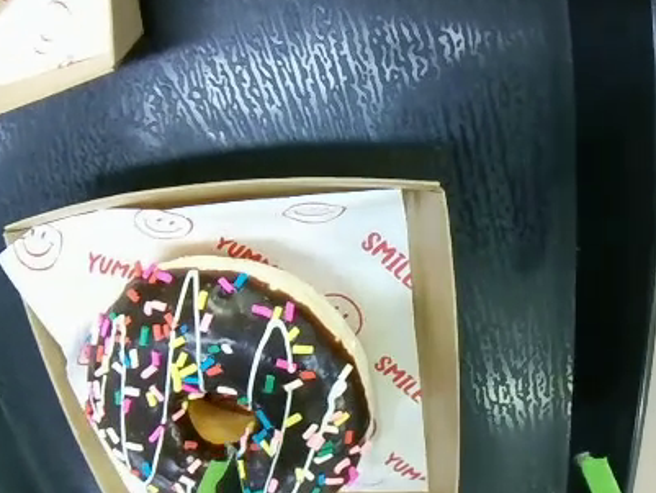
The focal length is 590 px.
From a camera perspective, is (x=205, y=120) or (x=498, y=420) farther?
(x=498, y=420)

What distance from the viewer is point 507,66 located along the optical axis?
15.8cm

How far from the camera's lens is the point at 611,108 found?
5.79 inches

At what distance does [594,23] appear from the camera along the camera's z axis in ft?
0.472

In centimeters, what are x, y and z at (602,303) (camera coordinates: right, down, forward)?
(8.5, 1.7, 16.9)

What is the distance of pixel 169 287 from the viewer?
16.4 centimetres

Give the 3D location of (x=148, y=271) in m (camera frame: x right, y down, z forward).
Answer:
(-0.053, 0.006, 0.168)

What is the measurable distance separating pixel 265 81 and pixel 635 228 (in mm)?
114

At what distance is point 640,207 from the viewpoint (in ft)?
0.477

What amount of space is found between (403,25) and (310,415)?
0.372ft

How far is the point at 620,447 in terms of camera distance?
0.175 m

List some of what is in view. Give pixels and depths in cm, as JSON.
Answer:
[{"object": "sprinkled donut", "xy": [223, 392], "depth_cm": 16.6}]

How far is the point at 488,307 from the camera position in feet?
0.613

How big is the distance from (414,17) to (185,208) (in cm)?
8.3

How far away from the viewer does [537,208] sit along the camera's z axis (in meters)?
0.172

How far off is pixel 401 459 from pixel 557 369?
0.205 feet

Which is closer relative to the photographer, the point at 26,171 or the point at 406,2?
the point at 406,2

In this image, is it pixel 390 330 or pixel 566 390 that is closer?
pixel 390 330
